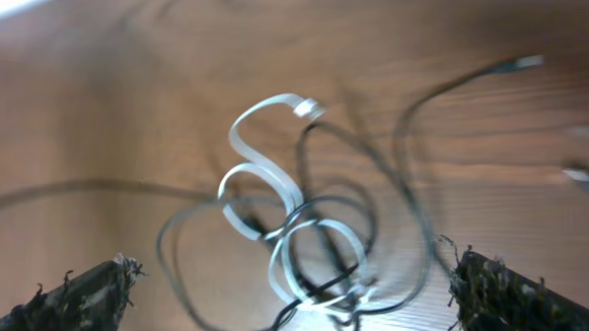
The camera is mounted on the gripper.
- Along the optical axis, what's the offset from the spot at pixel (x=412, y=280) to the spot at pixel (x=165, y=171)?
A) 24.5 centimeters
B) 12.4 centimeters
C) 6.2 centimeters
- B)
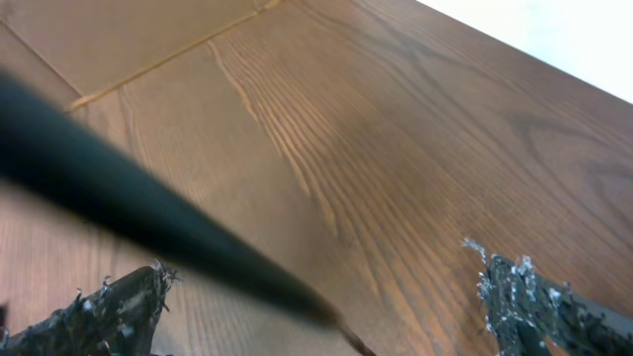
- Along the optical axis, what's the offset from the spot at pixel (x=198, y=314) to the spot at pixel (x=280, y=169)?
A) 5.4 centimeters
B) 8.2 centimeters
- B)
